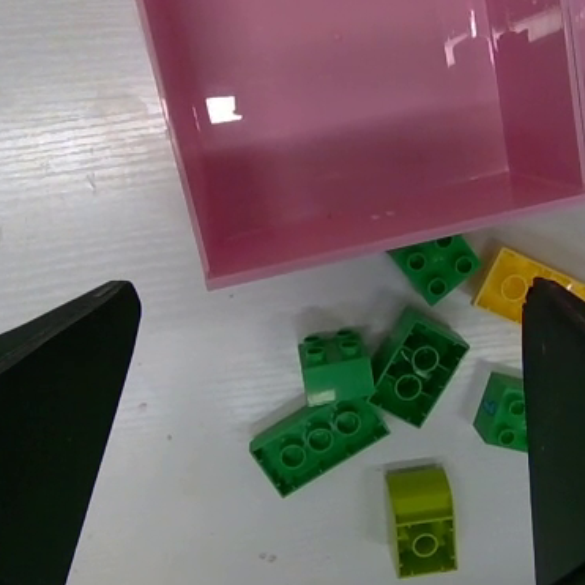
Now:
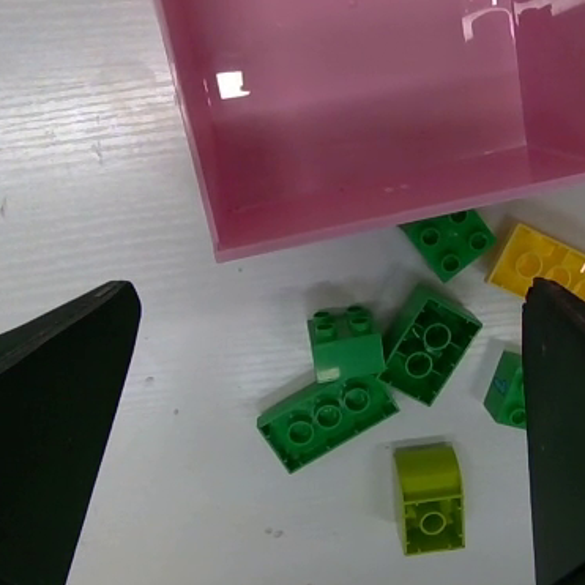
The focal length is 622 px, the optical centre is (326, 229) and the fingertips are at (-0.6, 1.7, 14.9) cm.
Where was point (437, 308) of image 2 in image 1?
[425, 331]
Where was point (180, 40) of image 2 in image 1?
[169, 66]
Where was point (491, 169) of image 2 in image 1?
[474, 195]
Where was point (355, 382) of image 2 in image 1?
[346, 405]
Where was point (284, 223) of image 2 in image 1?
[274, 250]
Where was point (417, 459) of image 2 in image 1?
[408, 481]
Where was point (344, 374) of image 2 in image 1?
[336, 397]
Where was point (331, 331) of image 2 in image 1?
[321, 355]
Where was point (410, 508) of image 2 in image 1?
[403, 531]
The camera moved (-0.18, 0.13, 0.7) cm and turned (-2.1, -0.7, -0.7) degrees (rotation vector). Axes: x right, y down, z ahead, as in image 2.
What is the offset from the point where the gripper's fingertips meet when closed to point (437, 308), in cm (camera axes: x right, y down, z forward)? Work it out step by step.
In image 1: (425, 331)
Lens distortion: small
Corrected for the turn = (425, 331) rotated by (2.1, 0.7, 0.7) degrees = (431, 309)
Disparity in x = 431 - 437 = -6 px, too small to triangulate
Estimated depth ≈ 29.0 cm
Right of the camera = (x - centre x) × depth / focal length = (437 - 326) × 29.0 / 622 = 5.2 cm
Down from the camera = (y - centre y) × depth / focal length = (308 - 229) × 29.0 / 622 = 3.7 cm
Offset = (right, down, depth) - fingertips = (5.2, 3.7, 29.0) - (-0.6, 1.7, 14.9) = (5.8, 2.0, 14.1) cm
Is that point where the fingertips would close? no
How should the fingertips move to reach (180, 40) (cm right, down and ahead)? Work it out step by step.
In image 1: (169, 66)
Lens distortion: small
Corrected for the turn = (169, 66) rotated by (2.1, 0.7, 0.7) degrees = (178, 40)
Disparity in x = 178 - 180 = -2 px, too small to triangulate
Estimated depth ≈ 22.6 cm
Right of the camera = (x - centre x) × depth / focal length = (180 - 326) × 22.6 / 622 = -5.3 cm
Down from the camera = (y - centre y) × depth / focal length = (40 - 229) × 22.6 / 622 = -6.9 cm
Offset = (right, down, depth) - fingertips = (-5.3, -6.9, 22.6) - (-0.6, 1.7, 14.9) = (-4.7, -8.6, 7.7) cm
Is that point where the fingertips would close? no
